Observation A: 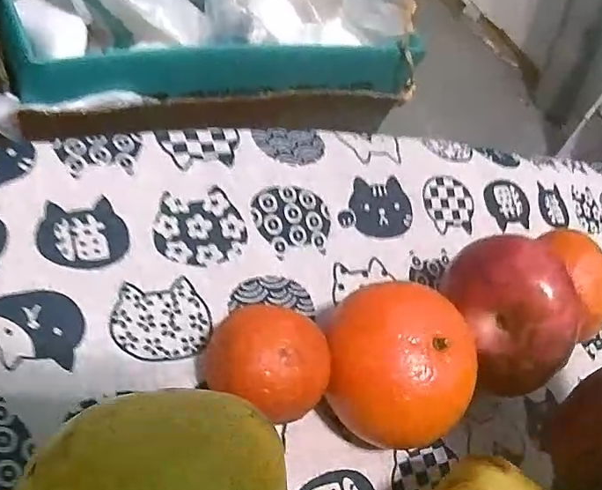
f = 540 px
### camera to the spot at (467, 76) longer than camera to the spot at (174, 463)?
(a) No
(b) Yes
(b)

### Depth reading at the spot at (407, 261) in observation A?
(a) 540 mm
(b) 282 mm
(b)

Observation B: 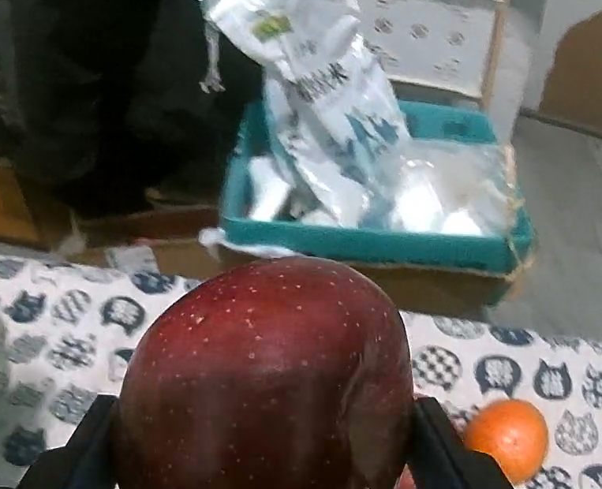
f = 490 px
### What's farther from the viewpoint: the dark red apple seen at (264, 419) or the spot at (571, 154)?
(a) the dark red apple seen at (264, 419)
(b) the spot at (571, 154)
(b)

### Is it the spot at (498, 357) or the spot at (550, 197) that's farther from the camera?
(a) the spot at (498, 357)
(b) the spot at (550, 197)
(b)

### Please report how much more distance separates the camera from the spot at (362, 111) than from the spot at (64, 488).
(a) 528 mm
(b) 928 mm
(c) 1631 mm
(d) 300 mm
(a)

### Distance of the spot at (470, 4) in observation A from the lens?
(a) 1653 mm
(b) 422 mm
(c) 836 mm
(a)

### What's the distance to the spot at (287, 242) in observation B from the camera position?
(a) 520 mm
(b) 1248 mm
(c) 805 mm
(a)

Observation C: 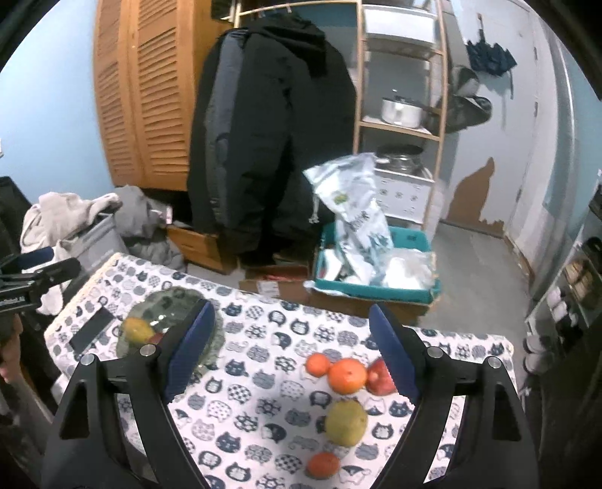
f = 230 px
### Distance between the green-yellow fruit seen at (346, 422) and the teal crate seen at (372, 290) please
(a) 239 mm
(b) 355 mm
(b)

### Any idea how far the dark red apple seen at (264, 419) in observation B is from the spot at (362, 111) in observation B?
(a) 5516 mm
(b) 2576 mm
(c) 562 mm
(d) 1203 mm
(c)

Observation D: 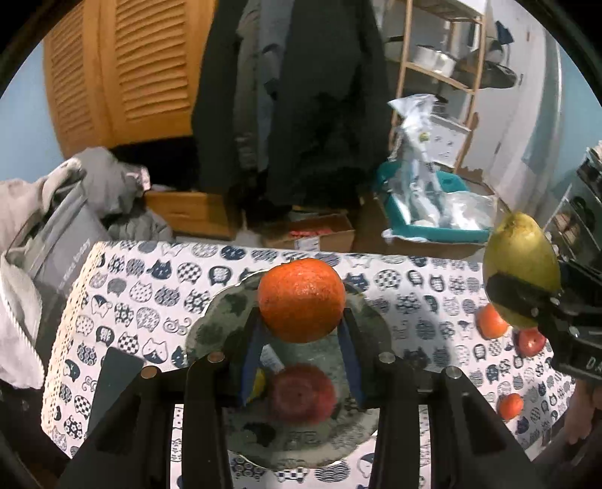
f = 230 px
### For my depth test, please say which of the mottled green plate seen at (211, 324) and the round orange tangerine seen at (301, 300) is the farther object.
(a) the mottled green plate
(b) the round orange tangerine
(a)

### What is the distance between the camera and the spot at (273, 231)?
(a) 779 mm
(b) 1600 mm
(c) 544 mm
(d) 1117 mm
(a)

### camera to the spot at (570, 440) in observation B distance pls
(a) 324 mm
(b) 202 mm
(a)

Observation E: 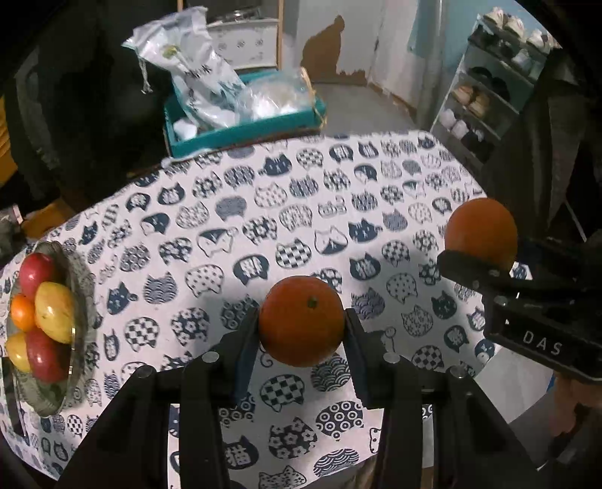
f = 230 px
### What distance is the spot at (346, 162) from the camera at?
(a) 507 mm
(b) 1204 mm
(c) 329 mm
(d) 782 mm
(c)

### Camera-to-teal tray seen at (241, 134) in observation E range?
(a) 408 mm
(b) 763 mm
(a)

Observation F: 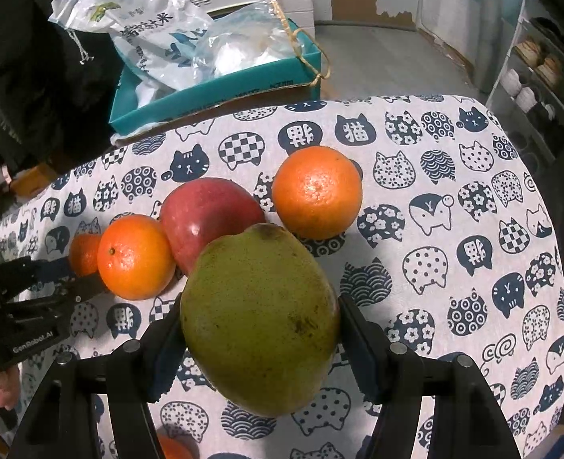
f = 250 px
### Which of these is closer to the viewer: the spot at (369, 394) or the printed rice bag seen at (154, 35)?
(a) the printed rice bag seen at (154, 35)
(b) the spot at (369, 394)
(b)

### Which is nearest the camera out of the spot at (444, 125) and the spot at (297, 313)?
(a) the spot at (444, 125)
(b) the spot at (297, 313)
(b)

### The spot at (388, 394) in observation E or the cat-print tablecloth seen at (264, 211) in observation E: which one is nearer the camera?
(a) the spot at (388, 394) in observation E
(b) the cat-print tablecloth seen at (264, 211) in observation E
(a)

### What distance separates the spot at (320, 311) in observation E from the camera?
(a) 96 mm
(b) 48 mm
(a)

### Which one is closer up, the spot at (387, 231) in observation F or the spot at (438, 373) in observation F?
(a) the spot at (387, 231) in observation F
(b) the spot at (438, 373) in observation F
(b)

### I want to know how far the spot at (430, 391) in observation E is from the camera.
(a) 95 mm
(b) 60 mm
(b)

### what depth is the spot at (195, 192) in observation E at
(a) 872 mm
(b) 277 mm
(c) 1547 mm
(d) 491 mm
(b)

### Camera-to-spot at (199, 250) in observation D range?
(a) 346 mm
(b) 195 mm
(a)

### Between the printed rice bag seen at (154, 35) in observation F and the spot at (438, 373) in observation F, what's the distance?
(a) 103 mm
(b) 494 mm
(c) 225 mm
(b)

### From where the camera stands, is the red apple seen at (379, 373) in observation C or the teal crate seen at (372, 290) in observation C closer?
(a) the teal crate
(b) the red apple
(b)

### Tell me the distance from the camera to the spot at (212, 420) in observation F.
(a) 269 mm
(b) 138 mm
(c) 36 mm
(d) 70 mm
(b)

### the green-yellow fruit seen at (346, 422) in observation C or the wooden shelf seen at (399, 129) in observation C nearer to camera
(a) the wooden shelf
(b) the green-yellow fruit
(b)

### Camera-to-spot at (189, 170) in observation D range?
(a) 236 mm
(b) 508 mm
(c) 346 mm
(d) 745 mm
(d)

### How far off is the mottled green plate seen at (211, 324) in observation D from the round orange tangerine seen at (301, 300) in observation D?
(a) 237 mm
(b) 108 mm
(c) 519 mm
(a)

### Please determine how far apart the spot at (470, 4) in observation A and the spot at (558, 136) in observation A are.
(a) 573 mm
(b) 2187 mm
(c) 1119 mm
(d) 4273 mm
(a)

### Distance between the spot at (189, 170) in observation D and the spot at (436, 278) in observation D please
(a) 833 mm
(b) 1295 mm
(a)

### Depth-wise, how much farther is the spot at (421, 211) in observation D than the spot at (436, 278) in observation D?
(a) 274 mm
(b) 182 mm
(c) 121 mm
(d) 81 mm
(b)

